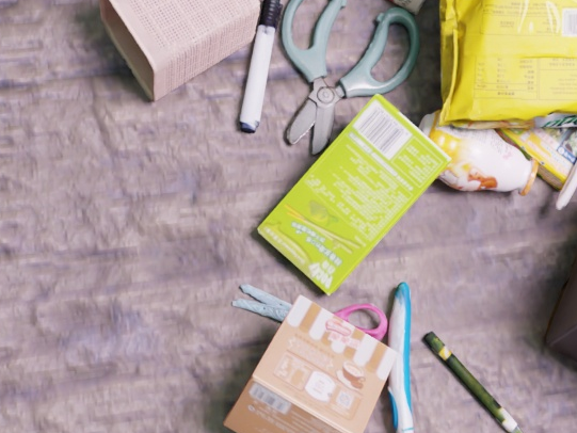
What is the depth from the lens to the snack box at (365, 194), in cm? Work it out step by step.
Edges: (417, 126), (293, 265)
Real span across the view ≈ 15.7 cm
Span in pixels = √((417 − 293)² + (265 − 126)²) = 186 px
Focal length ≈ 980 px
Distance from the camera = focal length × real span ÷ span in pixels = 980 × 15.7 ÷ 186 = 82.7 cm
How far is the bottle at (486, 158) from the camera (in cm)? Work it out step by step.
Edges: (420, 129), (538, 166)
Real span across the view ≈ 10.9 cm
Span in pixels = √((538 − 420)² + (166 − 129)²) = 124 px
Distance from the camera = focal length × real span ÷ span in pixels = 980 × 10.9 ÷ 124 = 86.1 cm
